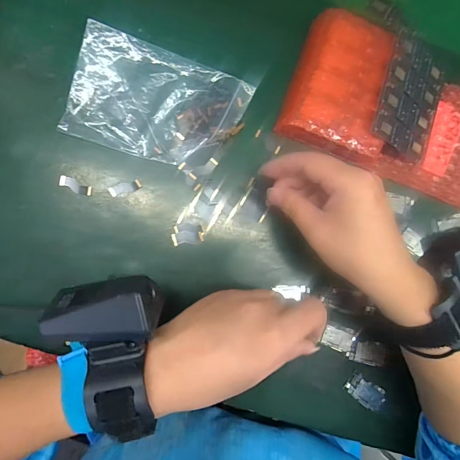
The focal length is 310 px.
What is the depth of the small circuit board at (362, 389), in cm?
29.2
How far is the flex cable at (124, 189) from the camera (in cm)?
27.6
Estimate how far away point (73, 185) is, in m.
0.269
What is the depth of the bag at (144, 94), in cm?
27.4
